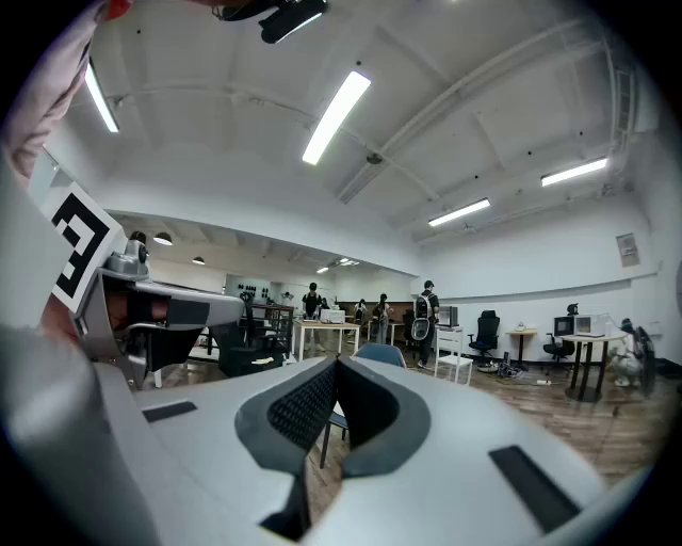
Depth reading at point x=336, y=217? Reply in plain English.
Point x=336, y=217 has a depth from the camera of 3.10m.
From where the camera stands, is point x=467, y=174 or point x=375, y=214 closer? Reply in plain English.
Point x=467, y=174 and point x=375, y=214 differ in depth, and the closer of them is point x=467, y=174.
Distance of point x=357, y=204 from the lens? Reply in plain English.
Point x=357, y=204 is at a depth of 3.39m.
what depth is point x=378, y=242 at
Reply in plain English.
The camera is separated from point x=378, y=242 by 3.56m.
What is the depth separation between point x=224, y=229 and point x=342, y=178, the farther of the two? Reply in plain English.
Point x=342, y=178 sits deeper in the scene than point x=224, y=229, by 0.54m.
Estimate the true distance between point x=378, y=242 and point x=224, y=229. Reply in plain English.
As the crow flies, point x=378, y=242 to point x=224, y=229 is 3.05m.
